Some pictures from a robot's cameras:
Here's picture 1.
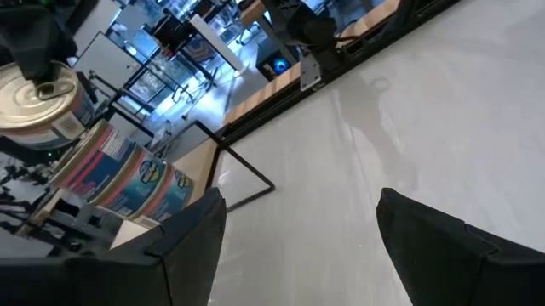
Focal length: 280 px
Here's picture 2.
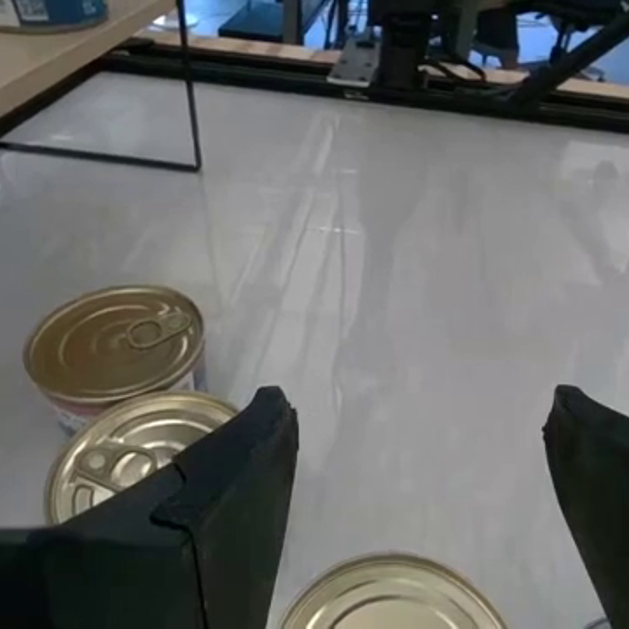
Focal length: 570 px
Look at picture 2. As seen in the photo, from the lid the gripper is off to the right.
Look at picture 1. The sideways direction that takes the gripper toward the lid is left.
